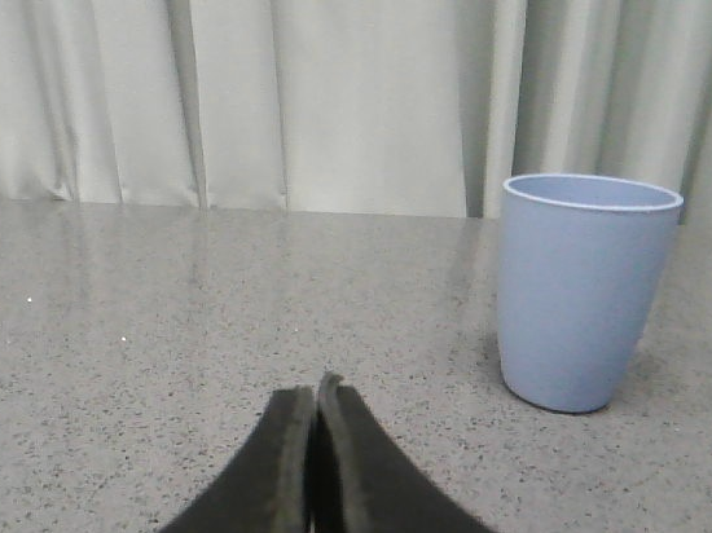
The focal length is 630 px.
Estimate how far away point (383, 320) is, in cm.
41.8
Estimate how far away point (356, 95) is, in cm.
65.8
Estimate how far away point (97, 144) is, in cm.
68.6
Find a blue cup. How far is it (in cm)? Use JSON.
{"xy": [583, 290], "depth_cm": 28.1}
